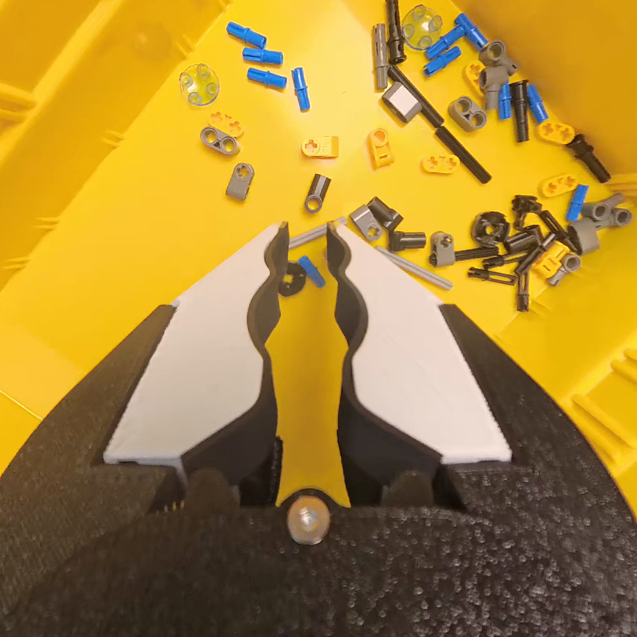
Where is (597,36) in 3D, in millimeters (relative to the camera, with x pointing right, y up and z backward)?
(86, 88, -111)

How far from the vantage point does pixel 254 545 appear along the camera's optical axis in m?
0.054

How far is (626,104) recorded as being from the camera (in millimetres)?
127

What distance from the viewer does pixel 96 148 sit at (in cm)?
14.5

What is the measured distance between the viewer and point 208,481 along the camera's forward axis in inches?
2.46

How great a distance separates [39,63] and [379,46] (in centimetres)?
11.4

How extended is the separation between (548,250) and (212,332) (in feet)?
0.502

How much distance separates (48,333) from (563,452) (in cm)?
19.8

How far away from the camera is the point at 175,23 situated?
0.402 ft

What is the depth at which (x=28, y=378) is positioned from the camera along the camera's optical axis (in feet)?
0.614

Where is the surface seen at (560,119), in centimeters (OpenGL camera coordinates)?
(10.0, 8.4, -15.5)

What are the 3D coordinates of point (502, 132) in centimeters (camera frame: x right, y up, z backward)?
(7.7, 8.0, -15.7)

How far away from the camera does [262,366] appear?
0.264 ft

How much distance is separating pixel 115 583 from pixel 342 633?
0.026m

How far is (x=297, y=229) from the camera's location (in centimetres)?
16.7

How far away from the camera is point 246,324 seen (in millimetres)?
89
